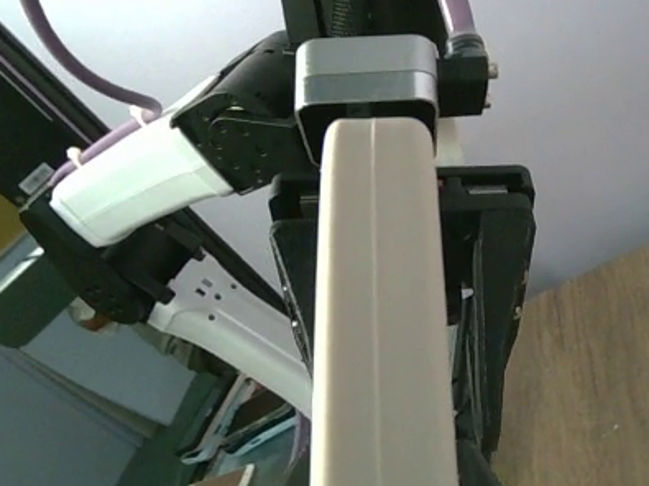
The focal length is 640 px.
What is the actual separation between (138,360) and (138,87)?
293.8 cm

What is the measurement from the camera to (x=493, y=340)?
204 mm

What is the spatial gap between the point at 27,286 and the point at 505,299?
951mm

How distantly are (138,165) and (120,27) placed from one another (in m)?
0.41

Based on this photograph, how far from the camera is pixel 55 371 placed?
339.7 centimetres

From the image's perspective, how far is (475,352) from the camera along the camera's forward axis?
0.673 feet

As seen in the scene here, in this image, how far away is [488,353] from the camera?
0.20m

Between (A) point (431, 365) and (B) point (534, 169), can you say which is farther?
(B) point (534, 169)

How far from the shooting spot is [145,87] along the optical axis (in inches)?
31.67

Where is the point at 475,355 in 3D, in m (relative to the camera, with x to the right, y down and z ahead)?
(0.049, 0.037, 0.205)

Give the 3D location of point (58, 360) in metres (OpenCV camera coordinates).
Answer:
(-1.313, 0.586, 3.335)

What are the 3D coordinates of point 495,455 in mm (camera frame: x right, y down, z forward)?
(169, 210, 615)

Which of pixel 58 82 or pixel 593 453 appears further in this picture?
pixel 58 82

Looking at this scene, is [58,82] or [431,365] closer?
[431,365]

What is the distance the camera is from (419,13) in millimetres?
259

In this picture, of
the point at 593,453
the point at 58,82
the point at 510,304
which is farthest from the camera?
the point at 58,82

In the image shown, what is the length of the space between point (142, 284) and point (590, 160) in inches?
19.82

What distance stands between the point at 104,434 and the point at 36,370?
0.48 m

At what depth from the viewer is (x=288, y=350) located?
1.800ft

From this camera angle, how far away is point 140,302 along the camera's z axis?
0.53 metres

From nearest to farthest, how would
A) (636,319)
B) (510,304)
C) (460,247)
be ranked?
(510,304) < (460,247) < (636,319)

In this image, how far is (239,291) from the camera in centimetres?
55.8

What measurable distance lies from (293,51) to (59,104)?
607 millimetres
